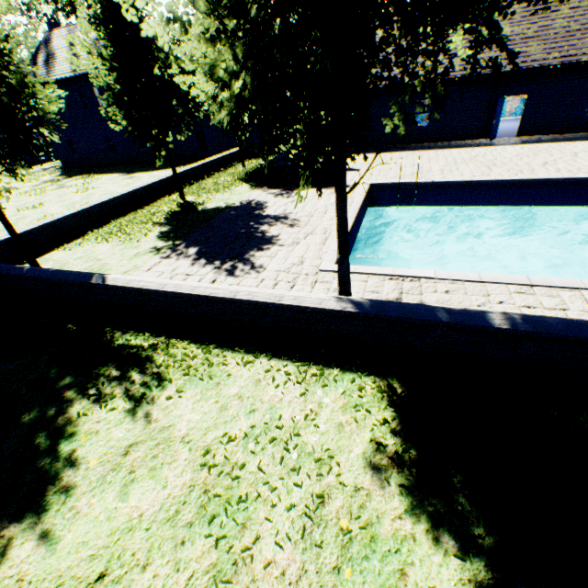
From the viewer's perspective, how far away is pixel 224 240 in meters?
9.25

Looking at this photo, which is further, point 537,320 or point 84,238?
point 84,238

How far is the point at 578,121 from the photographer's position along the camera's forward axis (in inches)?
663

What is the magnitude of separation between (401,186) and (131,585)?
13.5m

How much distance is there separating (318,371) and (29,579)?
143 inches

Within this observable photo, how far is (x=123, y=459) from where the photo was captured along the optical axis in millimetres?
3635

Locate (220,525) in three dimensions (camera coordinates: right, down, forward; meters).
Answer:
(-0.73, 2.30, 2.91)

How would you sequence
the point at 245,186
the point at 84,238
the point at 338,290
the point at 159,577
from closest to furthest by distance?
1. the point at 159,577
2. the point at 338,290
3. the point at 84,238
4. the point at 245,186

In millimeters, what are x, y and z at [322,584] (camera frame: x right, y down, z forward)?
(240, 2492, 2520)

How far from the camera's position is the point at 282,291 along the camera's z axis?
487cm

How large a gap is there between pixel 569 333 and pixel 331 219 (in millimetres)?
7229

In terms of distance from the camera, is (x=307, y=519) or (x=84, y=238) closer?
(x=307, y=519)

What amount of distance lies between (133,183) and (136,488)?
20.3 meters

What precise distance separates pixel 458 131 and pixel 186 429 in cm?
2267

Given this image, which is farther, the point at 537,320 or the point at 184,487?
the point at 537,320

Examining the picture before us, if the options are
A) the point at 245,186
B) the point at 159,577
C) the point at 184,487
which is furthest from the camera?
the point at 245,186

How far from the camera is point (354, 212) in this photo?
32.7 feet

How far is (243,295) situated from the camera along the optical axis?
497cm

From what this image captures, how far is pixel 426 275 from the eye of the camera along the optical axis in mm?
6250

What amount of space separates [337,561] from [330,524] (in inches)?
11.2

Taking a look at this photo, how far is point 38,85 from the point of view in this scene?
6.99 metres

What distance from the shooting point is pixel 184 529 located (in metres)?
2.96

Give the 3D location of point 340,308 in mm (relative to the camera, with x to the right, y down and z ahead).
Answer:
(698, 214, 4426)
